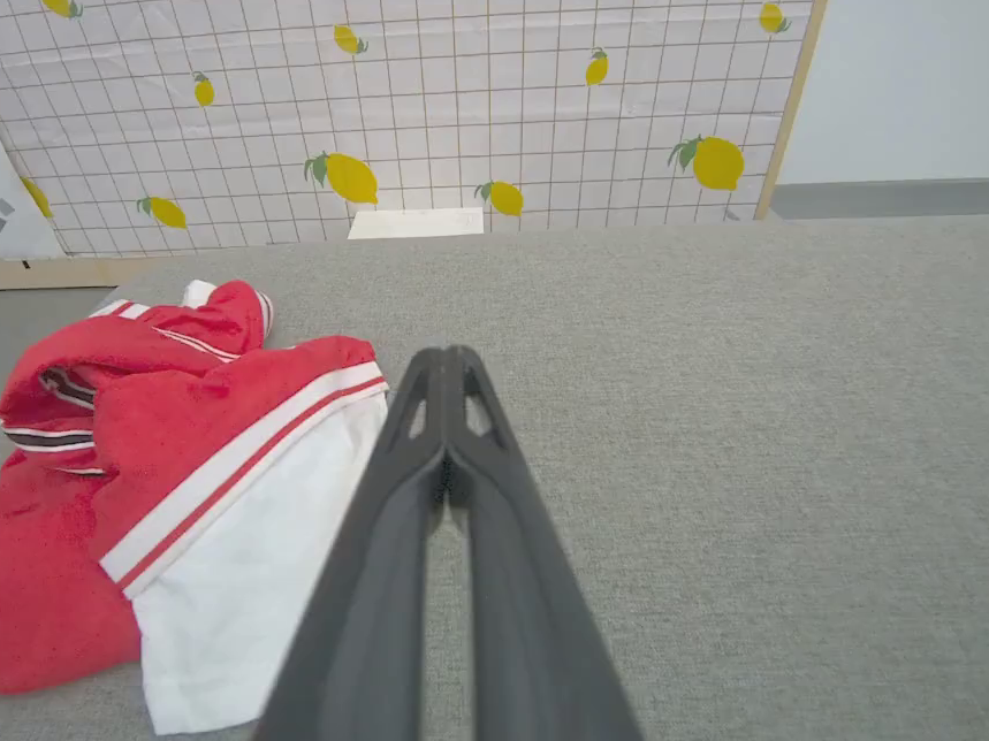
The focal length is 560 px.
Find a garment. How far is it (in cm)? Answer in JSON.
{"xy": [191, 435], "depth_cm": 20.5}
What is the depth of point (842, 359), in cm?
28.6
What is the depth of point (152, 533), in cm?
19.1
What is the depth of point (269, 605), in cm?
19.2
